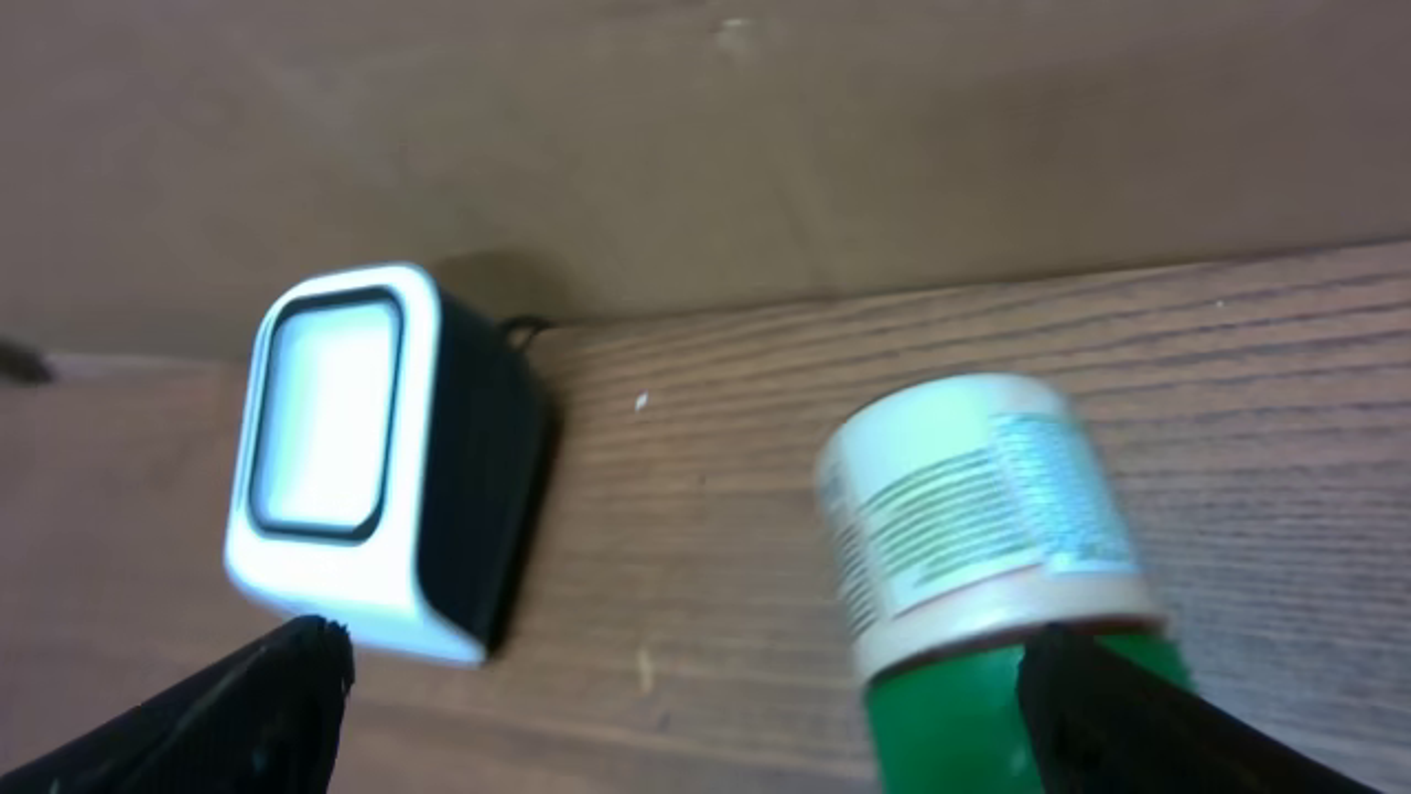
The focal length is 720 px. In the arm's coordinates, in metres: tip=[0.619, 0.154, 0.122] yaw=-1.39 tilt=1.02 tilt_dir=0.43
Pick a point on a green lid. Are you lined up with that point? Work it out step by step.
Green lid: at (942, 709)
Spot straight below the gripper: (878, 743)
Offset right in the picture ≈ 0.024 m
Offset up in the picture ≈ 0.000 m
Picture right, in the arm's axes = (cos(yaw), sin(yaw)) = (cos(-1.39), sin(-1.39)) = (0.180, -0.984)
Picture up, in the arm's axes = (-sin(yaw), cos(yaw)) = (0.984, 0.180)
Move = offset right × picture right + offset up × picture up = 0.024 × (0.180, -0.984) + 0.000 × (0.984, 0.180) = (0.004, -0.024) m
Target = tip + move = (0.619, 0.154) + (0.004, -0.024) = (0.623, 0.130) m
Length of the move = √(0.004² + (-0.024)²) = 0.024 m
Lined up (within 0.02 m)? 0.024 ≥ 0.02, so no
